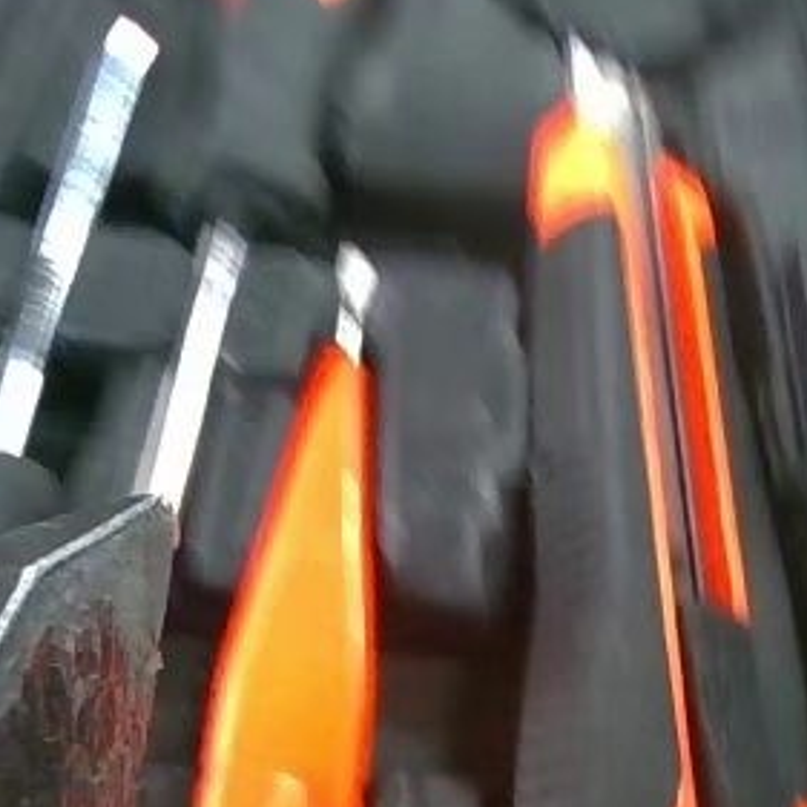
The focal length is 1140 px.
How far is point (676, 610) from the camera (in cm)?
13.4
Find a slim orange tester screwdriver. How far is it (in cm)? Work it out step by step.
Position in the image: (268, 753)
Opposite edges: (209, 699), (374, 723)
Span in pixels = sqrt((374 - 209)^2 + (723 - 699)^2) = 167 px
Physical span ≈ 1.9 cm
Distance from the camera = focal length * physical span / span in pixels = 1140 * 1.9 / 167 = 13.0 cm
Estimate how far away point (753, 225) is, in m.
0.17
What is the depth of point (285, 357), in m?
0.15
